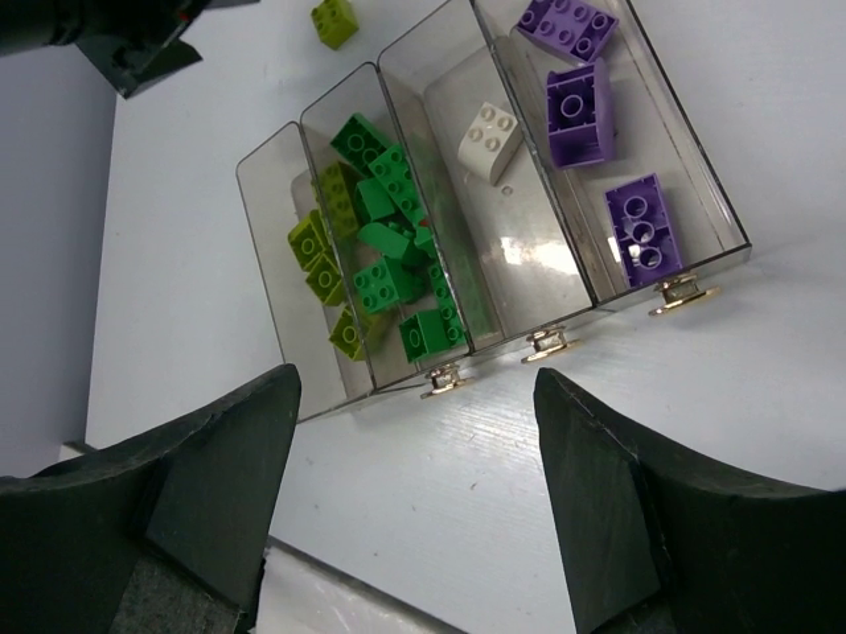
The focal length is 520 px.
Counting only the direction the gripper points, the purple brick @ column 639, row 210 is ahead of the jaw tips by 171 mm.
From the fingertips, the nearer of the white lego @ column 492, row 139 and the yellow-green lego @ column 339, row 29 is the white lego.
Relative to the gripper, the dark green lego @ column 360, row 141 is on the left.
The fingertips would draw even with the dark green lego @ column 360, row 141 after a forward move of 294 mm.
